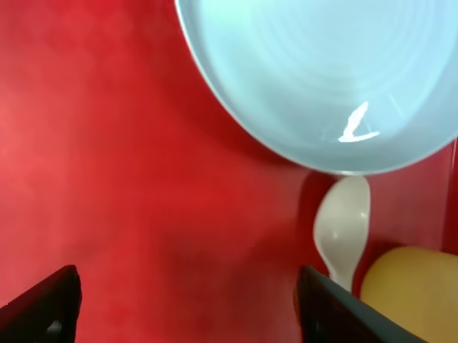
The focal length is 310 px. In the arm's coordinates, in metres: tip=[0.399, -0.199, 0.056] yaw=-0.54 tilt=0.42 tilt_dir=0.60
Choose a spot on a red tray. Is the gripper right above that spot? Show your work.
Red tray: pixel (76, 171)
Where the gripper would land: (166, 229)
Error right in the picture ≈ -0.043 m
Error up in the picture ≈ 0.030 m
Picture right, in the arm's axes = (cos(yaw), sin(yaw)) = (cos(-0.54), sin(-0.54)) = (0.858, -0.514)
Picture up, in the arm's axes = (-sin(yaw), cos(yaw)) = (0.514, 0.858)
Move = error right · picture right + error up · picture up = -0.043 · (0.858, -0.514) + 0.030 · (0.514, 0.858) = (-0.021, 0.048) m
Target = tip + move = (0.399, -0.199) + (-0.021, 0.048) = (0.378, -0.151) m
Length of the move = √((-0.021)² + 0.048²) = 0.052 m
Lined up (within 0.02 m)? 0.052 ≥ 0.02, so no
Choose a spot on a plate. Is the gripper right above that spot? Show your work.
Plate: pixel (334, 77)
Where the gripper would land: (166, 229)
Error right in the picture ≈ 0.088 m
Error up in the picture ≈ 0.079 m
Picture right, in the arm's axes = (cos(yaw), sin(yaw)) = (cos(-0.54), sin(-0.54)) = (0.858, -0.514)
Picture up, in the arm's axes = (-sin(yaw), cos(yaw)) = (0.514, 0.858)
Move = error right · picture right + error up · picture up = 0.088 · (0.858, -0.514) + 0.079 · (0.514, 0.858) = (0.116, 0.023) m
Target = tip + move = (0.399, -0.199) + (0.116, 0.023) = (0.515, -0.176) m
Length of the move = √(0.116² + 0.023²) = 0.118 m
Lined up (within 0.02 m)? 0.118 ≥ 0.02, so no
